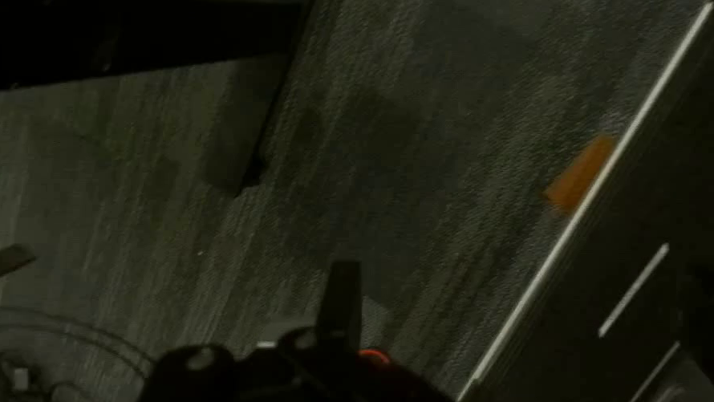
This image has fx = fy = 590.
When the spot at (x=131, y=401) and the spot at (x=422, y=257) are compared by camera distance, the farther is the spot at (x=131, y=401).
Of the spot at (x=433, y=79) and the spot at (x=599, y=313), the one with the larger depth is the spot at (x=433, y=79).
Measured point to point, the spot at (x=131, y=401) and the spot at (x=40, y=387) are twenty-four centimetres apart.
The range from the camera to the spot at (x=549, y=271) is seventy-six centimetres.
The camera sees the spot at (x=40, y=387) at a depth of one hundred forty-two centimetres.
